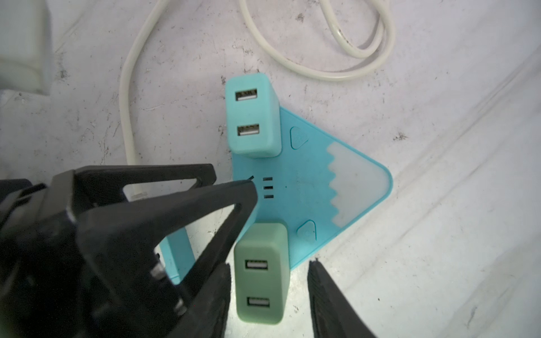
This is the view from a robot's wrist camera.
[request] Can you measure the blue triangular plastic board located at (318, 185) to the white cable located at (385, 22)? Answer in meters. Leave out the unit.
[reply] 0.156
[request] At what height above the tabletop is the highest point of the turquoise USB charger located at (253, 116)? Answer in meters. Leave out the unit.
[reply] 0.081
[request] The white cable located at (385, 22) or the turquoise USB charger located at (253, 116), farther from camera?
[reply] white cable
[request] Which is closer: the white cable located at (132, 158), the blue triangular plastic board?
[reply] blue triangular plastic board
